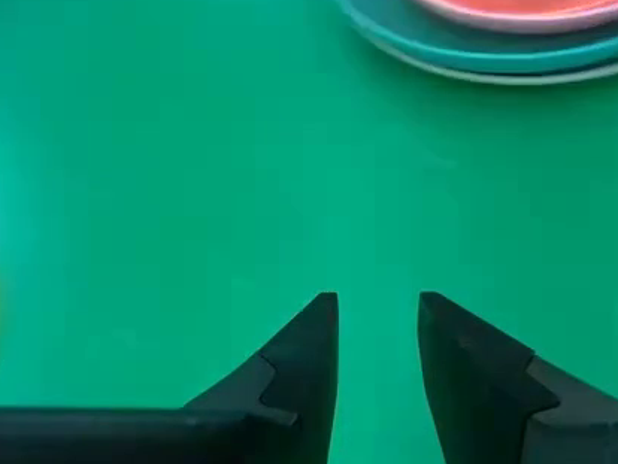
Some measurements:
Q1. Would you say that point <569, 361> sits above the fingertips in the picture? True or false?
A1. False.

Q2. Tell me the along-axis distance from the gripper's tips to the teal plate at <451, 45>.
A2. I'd say 190 mm.

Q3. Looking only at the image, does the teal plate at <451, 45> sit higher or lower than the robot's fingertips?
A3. The teal plate at <451, 45> is higher in the image.

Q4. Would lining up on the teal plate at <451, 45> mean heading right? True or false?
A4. true

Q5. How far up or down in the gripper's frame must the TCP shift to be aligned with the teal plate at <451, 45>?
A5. The gripper should go 59 mm up.

